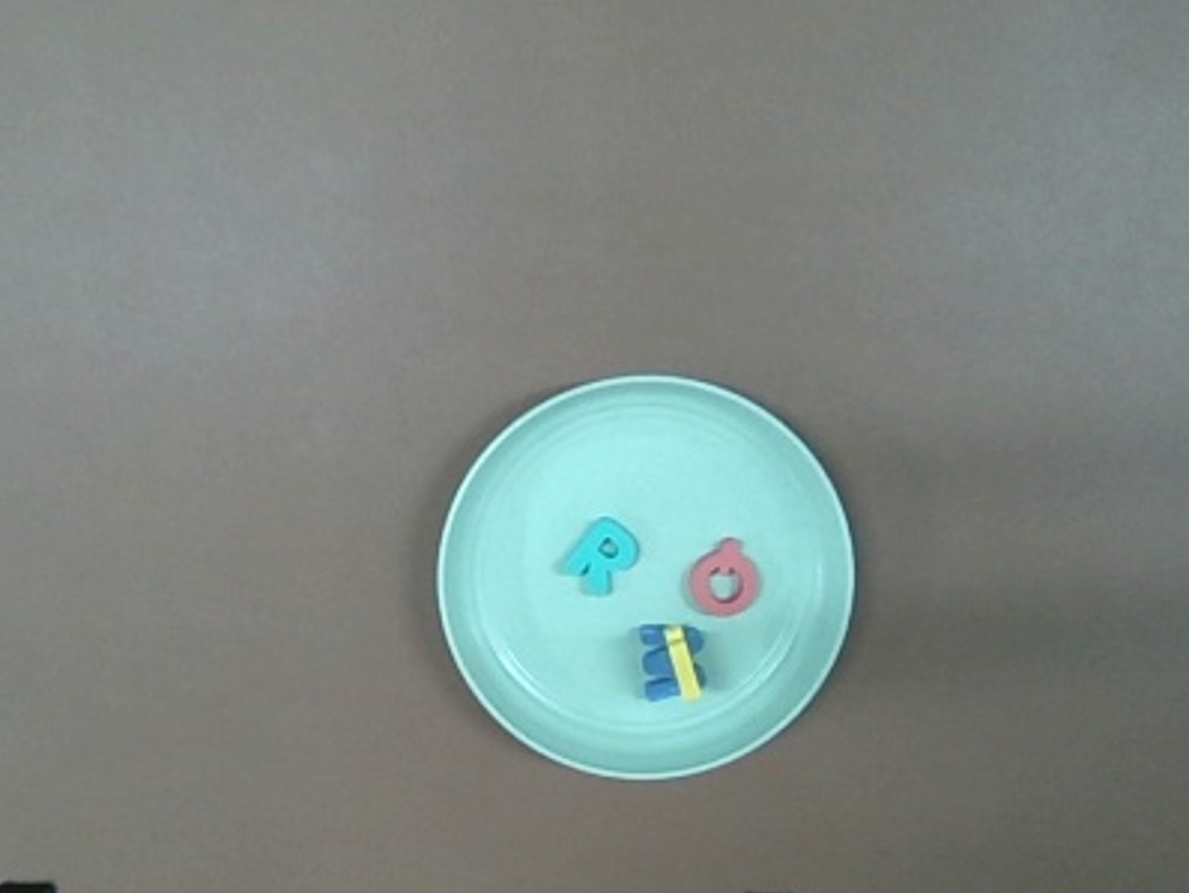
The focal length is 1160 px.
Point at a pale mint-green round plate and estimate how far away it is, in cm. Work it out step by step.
Position in the image: (688, 464)
Edges: (501, 722), (791, 433)
Span in pixels = √((791 − 501)² + (722 − 433)²) = 409 px
Physical span ≈ 20.0 cm
Depth = focal length × physical span ÷ span in pixels = 1160 × 20.0 ÷ 409 = 56.7 cm
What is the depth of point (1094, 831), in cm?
59.1
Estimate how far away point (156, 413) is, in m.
0.585
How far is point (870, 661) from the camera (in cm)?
58.3
